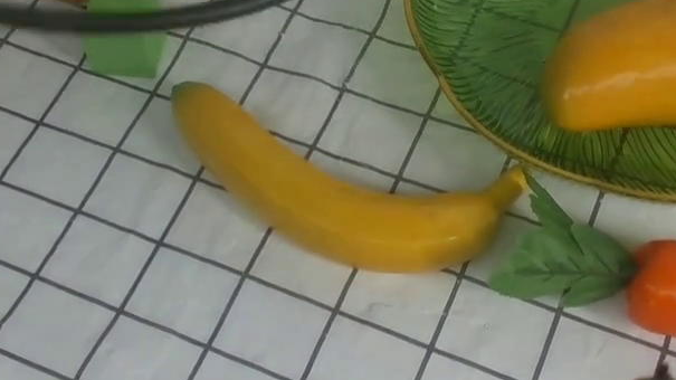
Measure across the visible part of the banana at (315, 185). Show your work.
Real size ≈ 15.6 cm
Opposite edges: (194, 152), (496, 234)
Apparent size = √((496 − 194)² + (234 − 152)²) = 313 px
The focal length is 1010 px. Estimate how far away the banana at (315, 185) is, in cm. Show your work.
Distance from the camera = focal length × real size / apparent size = 1010 × 15.6 / 313 = 50.3 cm
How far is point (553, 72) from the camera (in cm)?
48.7
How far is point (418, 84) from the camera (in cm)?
54.3
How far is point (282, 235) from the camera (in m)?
0.501
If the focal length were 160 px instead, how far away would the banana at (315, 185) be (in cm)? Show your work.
Distance from the camera = focal length × real size / apparent size = 160 × 15.6 / 313 = 8.0 cm
